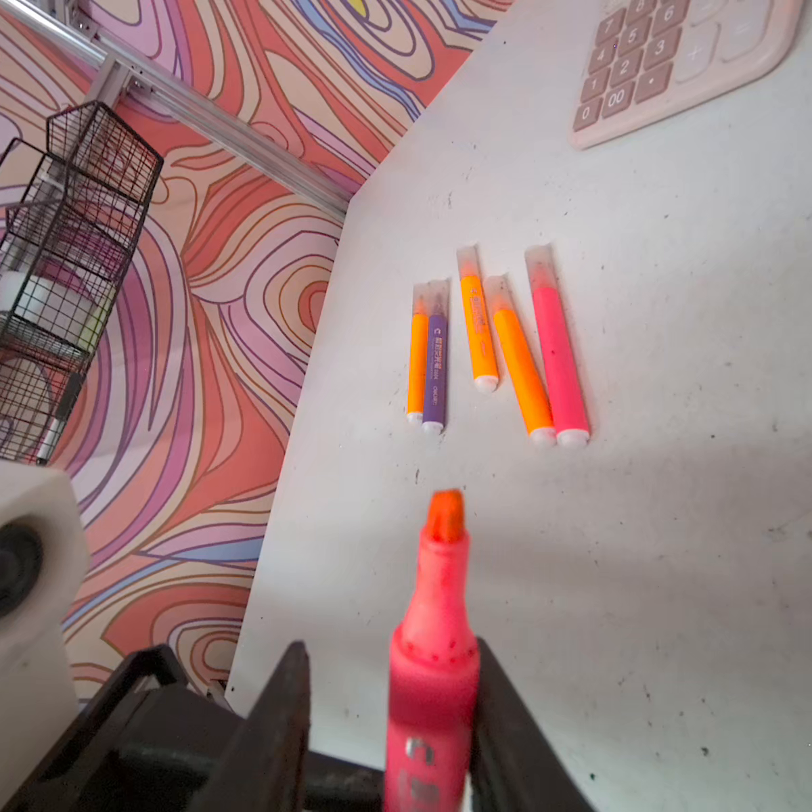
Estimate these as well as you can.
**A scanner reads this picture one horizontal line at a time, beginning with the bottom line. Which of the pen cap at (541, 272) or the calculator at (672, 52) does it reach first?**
the pen cap

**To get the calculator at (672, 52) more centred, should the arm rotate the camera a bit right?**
yes

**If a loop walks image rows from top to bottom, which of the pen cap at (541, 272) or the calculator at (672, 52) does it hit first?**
the calculator

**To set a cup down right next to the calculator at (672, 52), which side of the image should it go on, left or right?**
right

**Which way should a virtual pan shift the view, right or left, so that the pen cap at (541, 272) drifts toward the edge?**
left

